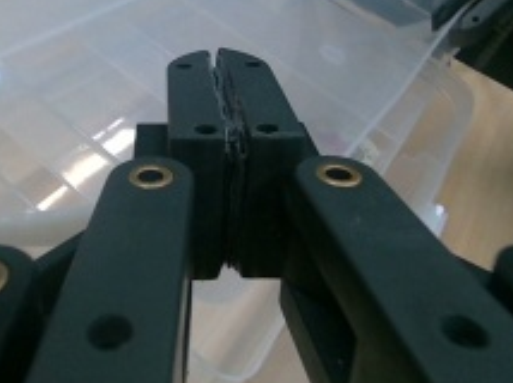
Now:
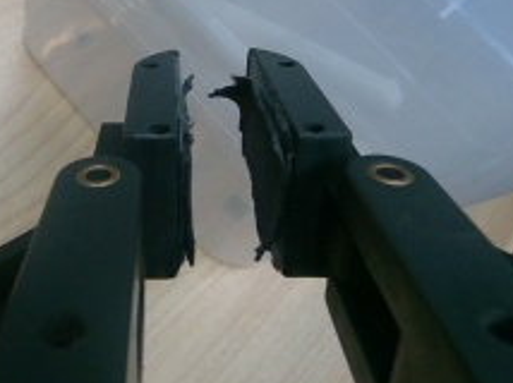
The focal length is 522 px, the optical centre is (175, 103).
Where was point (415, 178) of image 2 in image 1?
on the gripper
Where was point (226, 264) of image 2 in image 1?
out of view
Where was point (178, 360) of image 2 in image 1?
out of view
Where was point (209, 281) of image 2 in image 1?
out of view
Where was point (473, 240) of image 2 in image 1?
on the gripper
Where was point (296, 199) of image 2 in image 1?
on the gripper
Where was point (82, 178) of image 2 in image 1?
on the gripper
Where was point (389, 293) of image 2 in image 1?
on the gripper
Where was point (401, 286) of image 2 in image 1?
on the gripper
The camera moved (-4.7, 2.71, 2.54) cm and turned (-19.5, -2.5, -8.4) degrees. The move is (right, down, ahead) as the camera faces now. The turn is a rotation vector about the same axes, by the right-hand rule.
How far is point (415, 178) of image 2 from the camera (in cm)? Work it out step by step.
In image 1: it moves with the camera, so can't triangulate
Depth ≈ 7.4 cm
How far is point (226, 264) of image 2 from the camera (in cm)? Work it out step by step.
In image 1: out of view, so can't triangulate
Depth ≈ 24.6 cm
